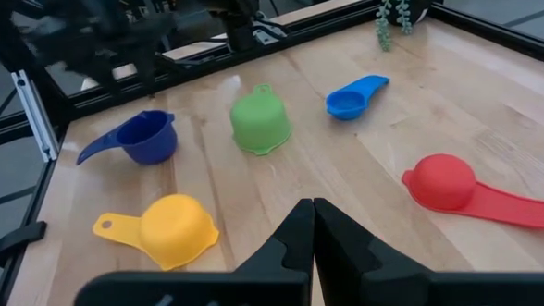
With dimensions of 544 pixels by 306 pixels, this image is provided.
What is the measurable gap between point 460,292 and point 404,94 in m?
0.430

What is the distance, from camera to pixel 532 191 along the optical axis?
27.3cm

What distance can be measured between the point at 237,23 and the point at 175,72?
146mm

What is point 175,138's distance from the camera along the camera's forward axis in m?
0.428

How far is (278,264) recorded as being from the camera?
0.196 ft

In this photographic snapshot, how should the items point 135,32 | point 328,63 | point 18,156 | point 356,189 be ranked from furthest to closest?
point 18,156 → point 328,63 → point 135,32 → point 356,189

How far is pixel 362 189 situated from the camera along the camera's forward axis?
0.316 metres

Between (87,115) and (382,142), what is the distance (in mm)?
521

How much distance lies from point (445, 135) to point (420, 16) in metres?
0.309

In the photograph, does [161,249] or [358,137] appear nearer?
[161,249]

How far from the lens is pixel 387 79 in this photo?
439mm

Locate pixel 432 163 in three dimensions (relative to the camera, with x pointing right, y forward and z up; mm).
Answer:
(156, 285, -10)

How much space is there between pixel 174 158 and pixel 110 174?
9.3 centimetres

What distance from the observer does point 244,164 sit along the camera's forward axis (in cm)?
38.3

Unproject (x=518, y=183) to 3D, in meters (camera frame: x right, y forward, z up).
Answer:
(0.241, 0.282, -0.030)

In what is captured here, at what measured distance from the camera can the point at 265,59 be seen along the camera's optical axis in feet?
1.907

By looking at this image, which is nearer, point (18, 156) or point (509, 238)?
point (509, 238)

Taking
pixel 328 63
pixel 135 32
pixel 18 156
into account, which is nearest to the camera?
pixel 135 32

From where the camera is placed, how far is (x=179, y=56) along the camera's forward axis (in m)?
0.662

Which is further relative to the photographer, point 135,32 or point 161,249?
point 135,32

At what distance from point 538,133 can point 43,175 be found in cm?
65.9

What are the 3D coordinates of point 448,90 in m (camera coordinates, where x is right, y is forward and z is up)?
(0.244, 0.407, 0.087)

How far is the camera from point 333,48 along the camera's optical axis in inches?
21.98
